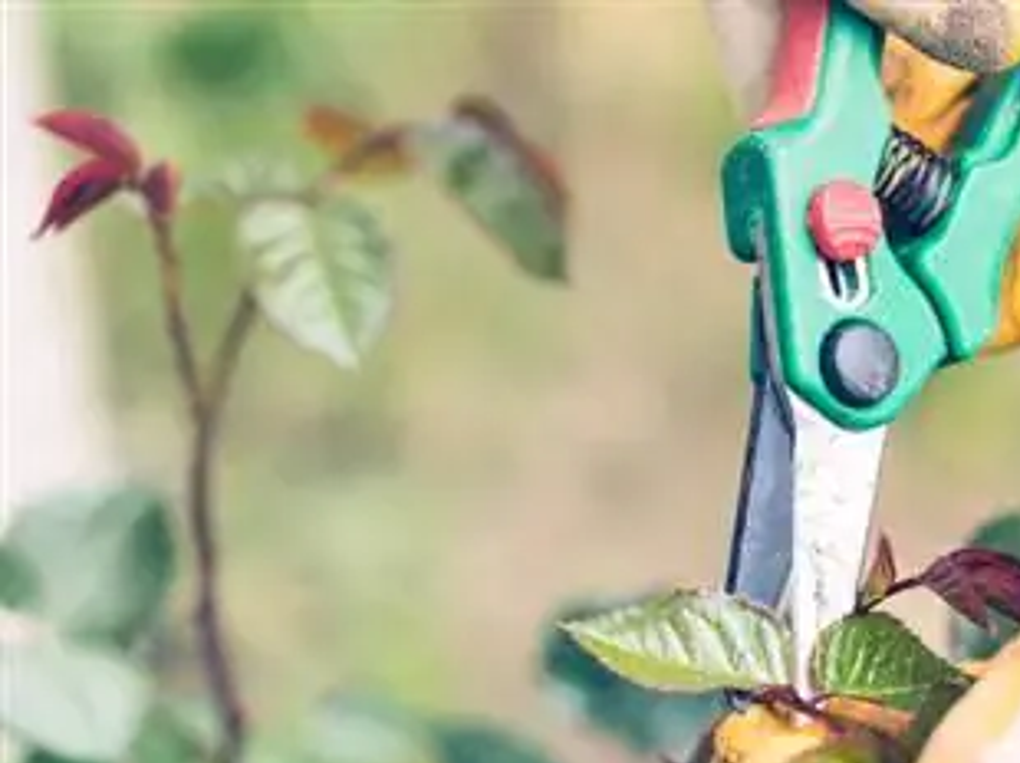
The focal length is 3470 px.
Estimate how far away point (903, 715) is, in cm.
62.7
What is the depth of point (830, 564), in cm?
62.9
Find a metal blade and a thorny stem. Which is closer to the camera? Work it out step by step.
Metal blade: at (801, 498), depth ≈ 62.6 cm
Thorny stem: at (208, 580), depth ≈ 82.1 cm
Comparison: 62.6 < 82.1
Closer: metal blade
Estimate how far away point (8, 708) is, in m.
0.777
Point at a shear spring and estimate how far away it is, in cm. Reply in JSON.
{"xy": [913, 185], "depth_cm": 63.8}
